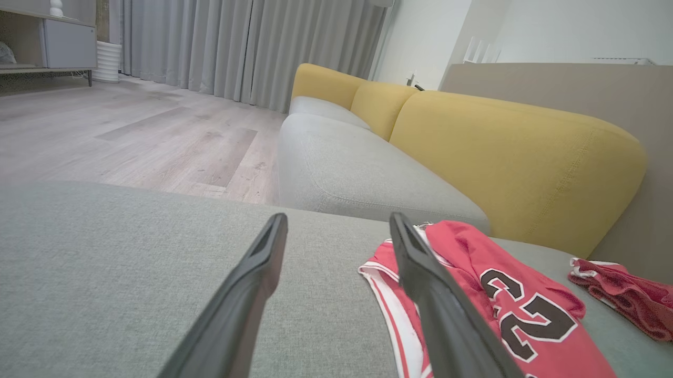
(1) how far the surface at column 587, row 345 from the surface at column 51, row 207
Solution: 21.4 inches or so.
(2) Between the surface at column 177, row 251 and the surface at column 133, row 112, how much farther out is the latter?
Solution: Around 59.8 inches, I think.
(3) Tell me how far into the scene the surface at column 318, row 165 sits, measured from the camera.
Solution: About 27.9 inches from the camera.
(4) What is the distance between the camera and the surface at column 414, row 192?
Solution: Roughly 27.1 inches from the viewpoint.
